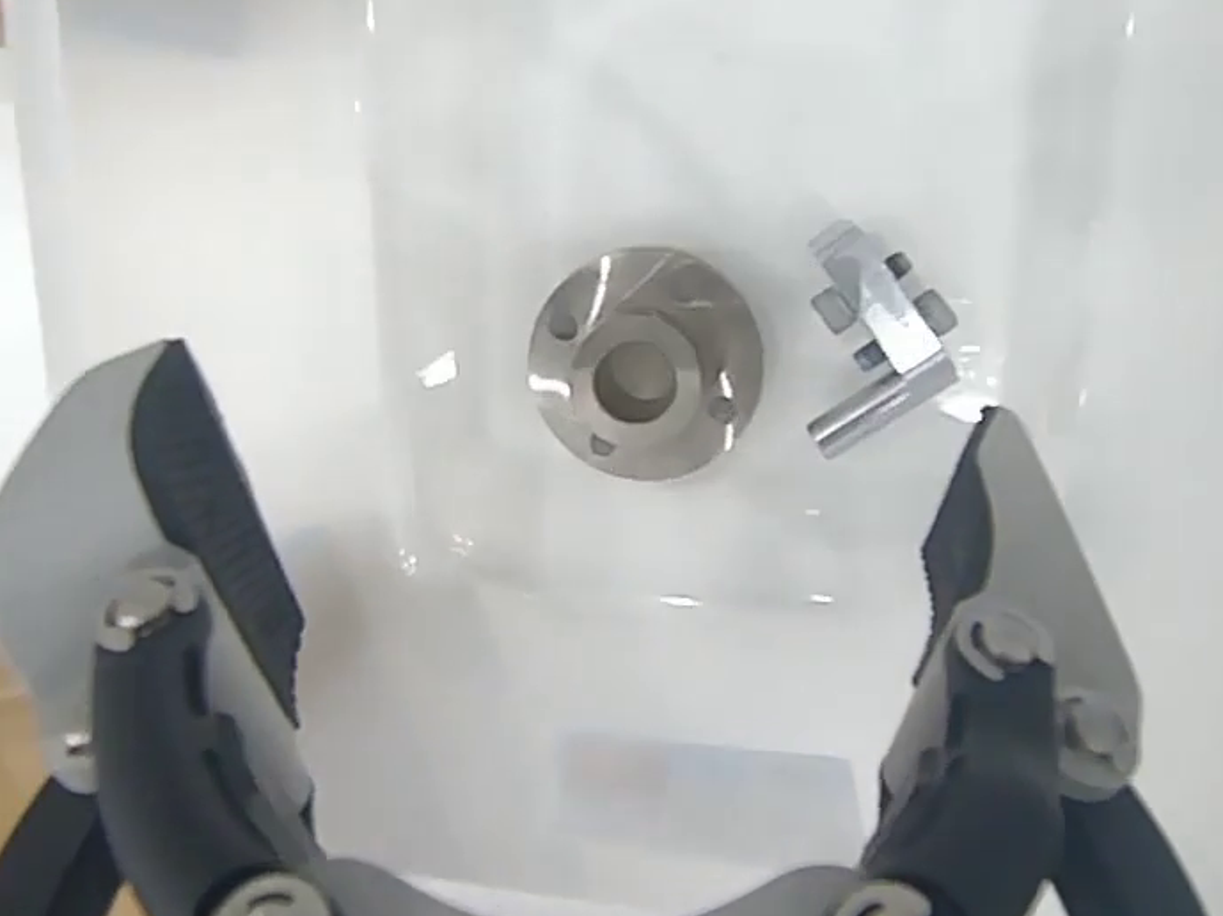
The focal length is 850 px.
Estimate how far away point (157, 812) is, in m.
0.072
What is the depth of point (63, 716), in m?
0.083
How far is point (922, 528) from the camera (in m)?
0.203
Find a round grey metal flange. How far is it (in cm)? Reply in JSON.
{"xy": [645, 345], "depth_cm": 18.7}
